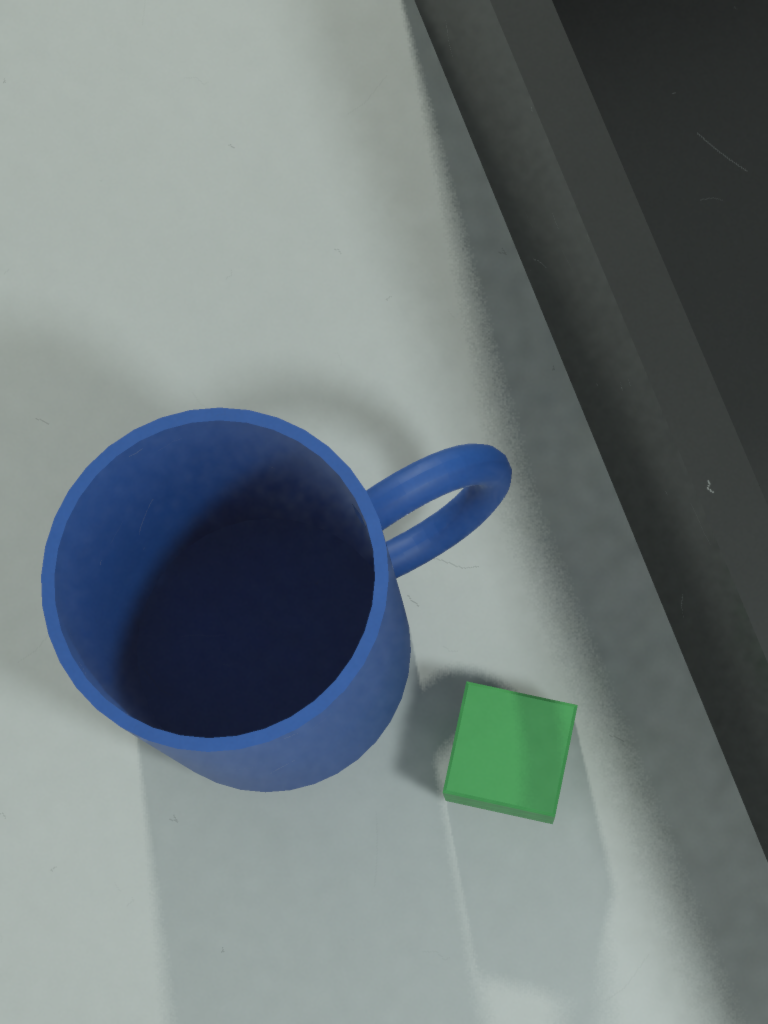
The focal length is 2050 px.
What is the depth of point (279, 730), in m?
0.45
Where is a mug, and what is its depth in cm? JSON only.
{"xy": [248, 590], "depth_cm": 56.1}
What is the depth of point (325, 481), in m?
0.49
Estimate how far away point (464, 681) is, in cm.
55.6
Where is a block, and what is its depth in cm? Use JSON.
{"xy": [509, 752], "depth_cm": 52.2}
